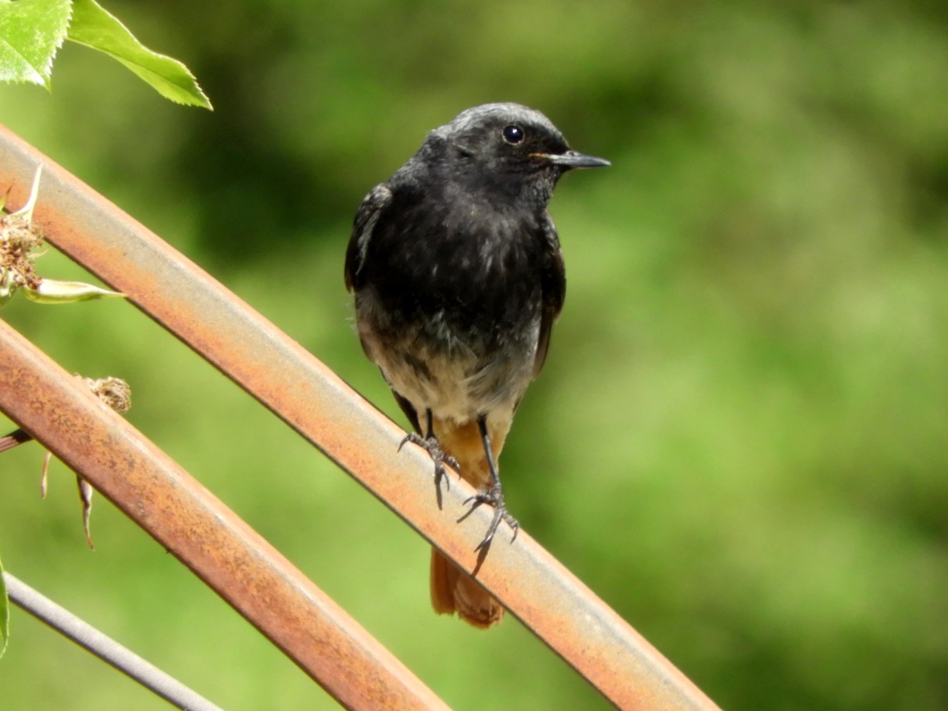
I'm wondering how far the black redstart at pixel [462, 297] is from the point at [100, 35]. 206 millimetres
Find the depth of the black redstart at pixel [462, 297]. 450 millimetres
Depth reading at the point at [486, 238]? 453 millimetres
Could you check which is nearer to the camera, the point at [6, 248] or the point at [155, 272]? the point at [6, 248]
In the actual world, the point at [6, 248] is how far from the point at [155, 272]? 41 millimetres
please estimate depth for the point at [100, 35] 253 millimetres
